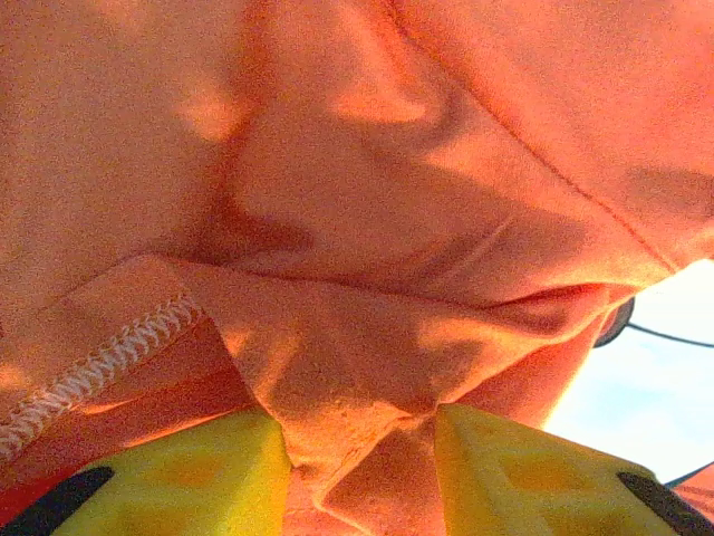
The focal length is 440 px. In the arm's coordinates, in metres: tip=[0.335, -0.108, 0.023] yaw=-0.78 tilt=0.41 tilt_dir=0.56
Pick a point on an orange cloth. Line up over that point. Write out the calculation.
Orange cloth: at (407, 200)
Going straight down, the gripper lands at: (362, 427)
Gap right in the picture ≈ 0.010 m
Gap up in the picture ≈ 0.048 m
Picture right, in the arm's axes = (cos(yaw), sin(yaw)) = (cos(-0.78), sin(-0.78)) = (0.711, -0.703)
Picture up, in the arm's axes = (-sin(yaw), cos(yaw)) = (0.703, 0.711)
Move = gap right × picture right + gap up × picture up = 0.010 × (0.711, -0.703) + 0.048 × (0.703, 0.711) = (0.041, 0.027) m
New position = tip + move = (0.335, -0.108) + (0.041, 0.027) = (0.376, -0.081) m
Distance to move = √(0.041² + 0.027²) = 0.049 m
Lined up before moving (within 0.02 m)? 0.049 ≥ 0.02, so no
